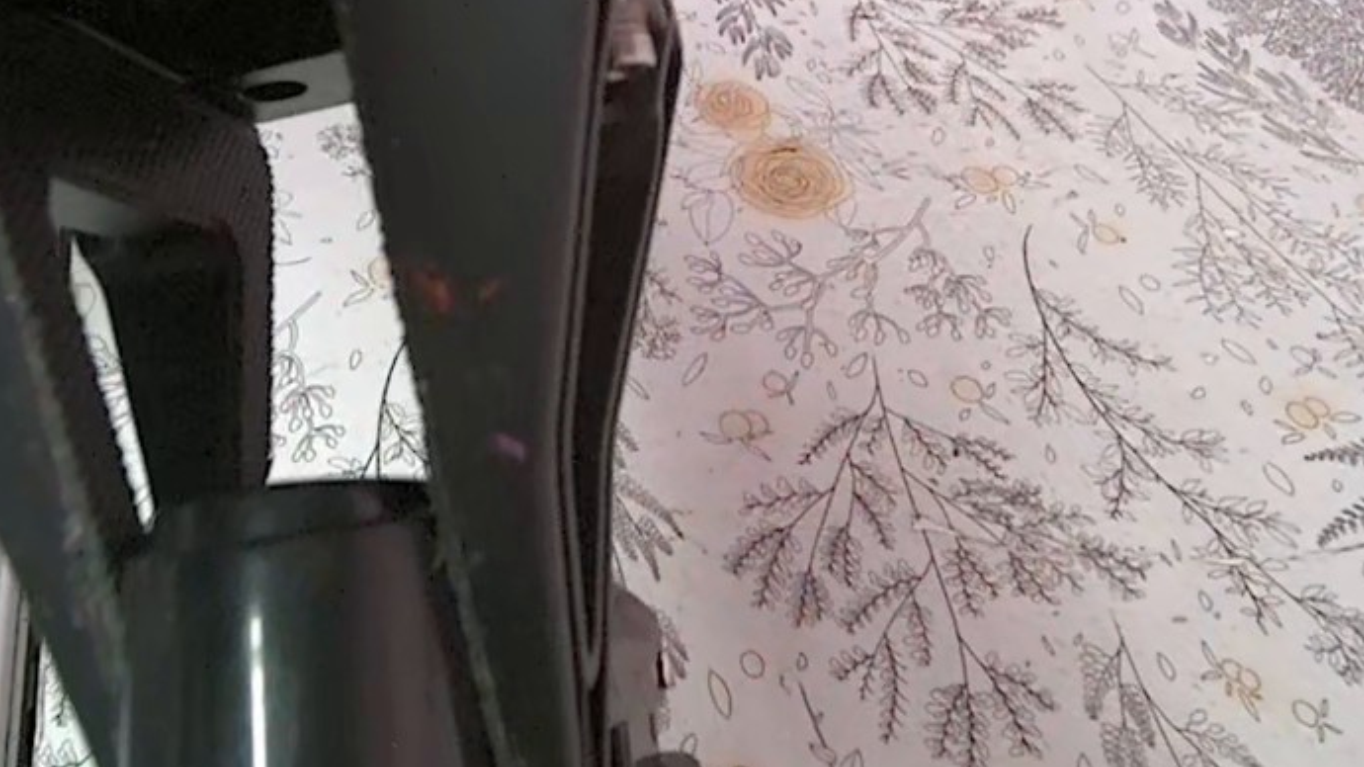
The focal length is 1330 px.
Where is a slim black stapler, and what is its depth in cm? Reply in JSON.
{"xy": [275, 682], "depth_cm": 9.6}
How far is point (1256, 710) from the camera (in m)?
0.309
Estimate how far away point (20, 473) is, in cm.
10.5
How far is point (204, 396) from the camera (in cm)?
13.8
